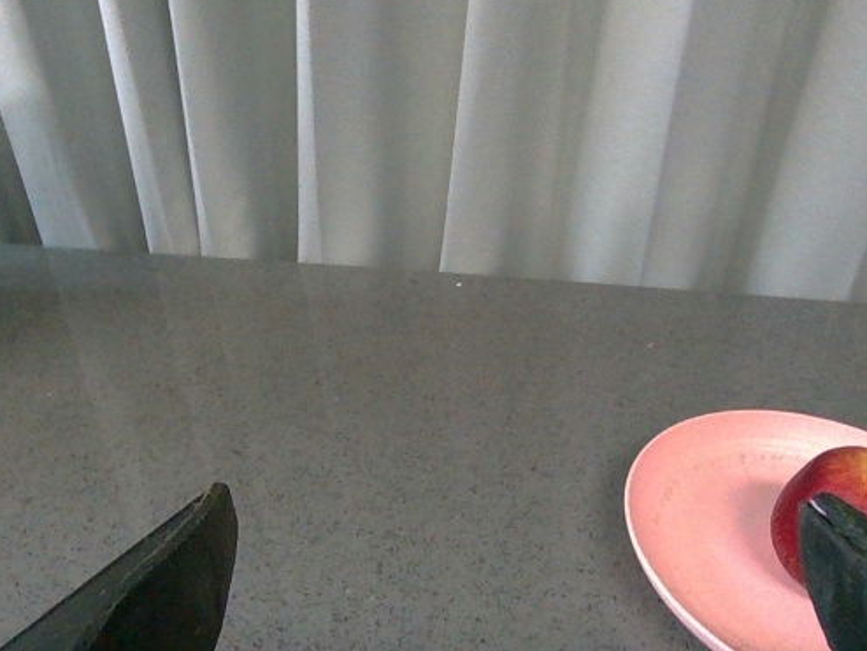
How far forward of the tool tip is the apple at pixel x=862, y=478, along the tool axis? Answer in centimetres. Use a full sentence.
For the fingertips to be even with the apple at pixel x=862, y=478, the arm must advance 20.6 cm.
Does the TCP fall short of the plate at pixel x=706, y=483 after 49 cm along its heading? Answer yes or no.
No
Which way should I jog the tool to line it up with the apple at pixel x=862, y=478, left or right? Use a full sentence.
Horizontally, the apple at pixel x=862, y=478 is offset from the gripper to the right.
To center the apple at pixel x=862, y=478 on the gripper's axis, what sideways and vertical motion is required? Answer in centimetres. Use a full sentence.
To line the gripper up with the apple at pixel x=862, y=478 in its own frame, it should move 20.8 cm to the right and 16.2 cm down.
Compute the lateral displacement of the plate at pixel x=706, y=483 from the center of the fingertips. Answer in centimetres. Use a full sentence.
The lateral move that lines the hand up with the plate at pixel x=706, y=483 is 16.4 cm to the right.
